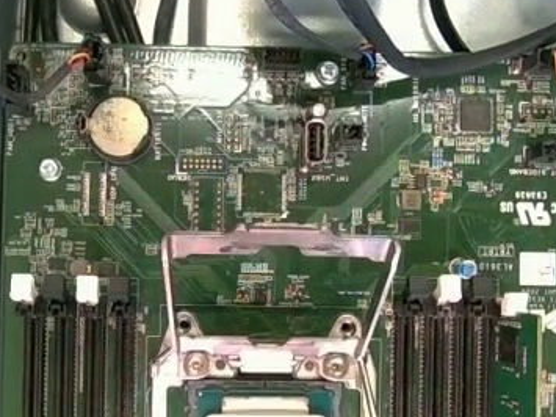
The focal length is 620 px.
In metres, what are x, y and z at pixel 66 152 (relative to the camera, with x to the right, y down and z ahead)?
(-0.072, -0.019, 0.210)

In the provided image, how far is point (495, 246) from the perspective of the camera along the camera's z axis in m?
0.220

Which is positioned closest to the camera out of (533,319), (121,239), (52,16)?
(533,319)

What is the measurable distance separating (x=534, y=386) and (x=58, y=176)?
6.50 inches

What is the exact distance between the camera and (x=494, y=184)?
0.222 metres

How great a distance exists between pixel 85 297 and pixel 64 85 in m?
0.075

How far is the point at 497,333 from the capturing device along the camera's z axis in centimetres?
20.7

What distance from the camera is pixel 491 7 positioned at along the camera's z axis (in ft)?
0.800

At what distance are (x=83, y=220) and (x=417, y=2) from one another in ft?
0.477

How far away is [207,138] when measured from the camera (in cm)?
21.5

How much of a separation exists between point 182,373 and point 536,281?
0.414ft

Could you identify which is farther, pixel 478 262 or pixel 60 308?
pixel 478 262

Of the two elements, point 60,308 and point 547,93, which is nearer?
point 60,308

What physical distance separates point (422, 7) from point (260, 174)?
90 millimetres

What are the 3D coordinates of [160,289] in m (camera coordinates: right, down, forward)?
(-0.040, 0.027, 0.208)

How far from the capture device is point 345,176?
0.716 feet

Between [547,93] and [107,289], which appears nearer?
[107,289]

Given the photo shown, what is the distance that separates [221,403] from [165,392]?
19 mm

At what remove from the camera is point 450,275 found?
0.713 feet

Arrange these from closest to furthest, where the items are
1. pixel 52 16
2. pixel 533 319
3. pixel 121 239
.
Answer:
1. pixel 533 319
2. pixel 121 239
3. pixel 52 16

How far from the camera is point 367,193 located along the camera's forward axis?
0.218 m

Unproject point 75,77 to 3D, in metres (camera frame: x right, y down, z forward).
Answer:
(-0.070, -0.045, 0.213)

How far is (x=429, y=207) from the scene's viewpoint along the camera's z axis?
0.220 metres
